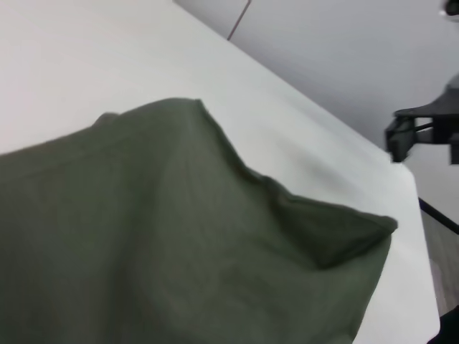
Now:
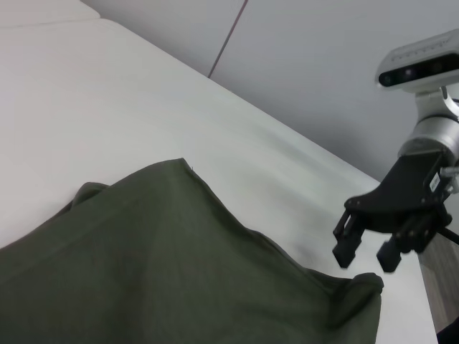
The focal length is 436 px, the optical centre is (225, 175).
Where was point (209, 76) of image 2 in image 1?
[229, 39]
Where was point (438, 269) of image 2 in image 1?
[442, 262]
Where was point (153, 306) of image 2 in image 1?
[164, 217]
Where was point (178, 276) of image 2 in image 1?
[188, 198]
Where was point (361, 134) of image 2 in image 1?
[377, 107]
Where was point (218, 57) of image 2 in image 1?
[239, 20]
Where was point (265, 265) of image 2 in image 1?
[272, 205]
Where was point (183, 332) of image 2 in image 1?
[190, 244]
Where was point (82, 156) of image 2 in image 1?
[101, 91]
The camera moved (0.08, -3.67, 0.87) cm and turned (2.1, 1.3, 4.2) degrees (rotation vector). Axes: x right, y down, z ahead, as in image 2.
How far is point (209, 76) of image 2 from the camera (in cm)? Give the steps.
Same point in image 1: (229, 39)
Lens distortion: small
Without the rotation = (229, 39) rotated by (-2.1, -1.3, -4.2) degrees = (210, 57)
Disparity in y = 57 - 76 = -19 px
Pixels from centre = 57 - 175 = -118 px
Depth = (focal length × move down - pixels from centre × move ahead) / disparity = (436 × (-3.67) - (-118) × 0.87) / (-19) = (-1600.12 - (-102.66)) / (-19) = -1497.46 / (-19) = 78.8 cm
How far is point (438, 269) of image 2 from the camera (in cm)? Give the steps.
Same point in image 1: (442, 262)
Lens distortion: small
Without the rotation = (442, 262) rotated by (-2.1, -1.3, -4.2) degrees = (438, 262)
Disparity in y = 262 - 269 = -7 px, too small to triangulate
Depth by eye ≈ 246.9 cm
